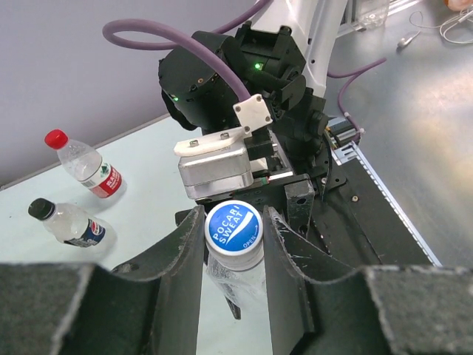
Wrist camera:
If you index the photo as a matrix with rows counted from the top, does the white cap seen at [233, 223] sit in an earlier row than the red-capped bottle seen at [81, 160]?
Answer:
No.
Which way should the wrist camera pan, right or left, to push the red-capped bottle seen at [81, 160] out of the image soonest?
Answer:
Right.
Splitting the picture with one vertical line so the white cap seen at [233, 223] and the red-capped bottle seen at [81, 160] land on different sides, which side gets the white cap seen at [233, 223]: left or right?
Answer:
Right.
